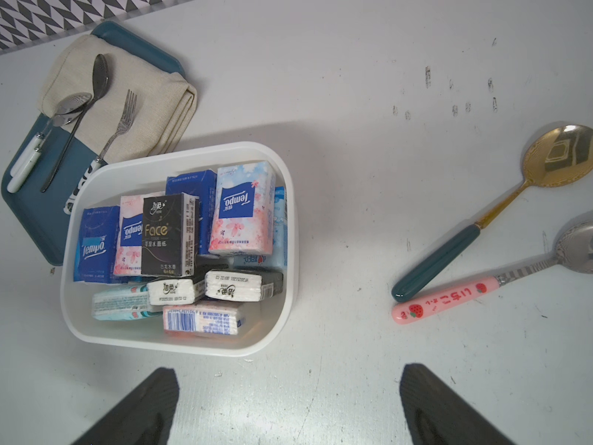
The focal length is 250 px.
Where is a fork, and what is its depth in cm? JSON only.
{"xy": [129, 107], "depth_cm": 32.9}
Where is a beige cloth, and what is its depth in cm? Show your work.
Position in the image: (166, 101)
Endpoints: (93, 151), (138, 57)
Size in the image = √((138 − 93)² + (151 − 57)²) = 104 px
Actual size ≈ 13.5 cm
Depth = focal length × actual size / size in the image = 250 × 13.5 / 104 = 32.5 cm
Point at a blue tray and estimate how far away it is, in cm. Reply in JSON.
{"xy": [35, 207], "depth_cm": 37.7}
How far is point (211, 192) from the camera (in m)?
0.233
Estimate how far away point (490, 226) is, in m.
0.211
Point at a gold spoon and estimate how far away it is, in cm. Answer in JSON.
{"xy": [554, 167], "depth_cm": 19.7}
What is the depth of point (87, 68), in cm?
36.2
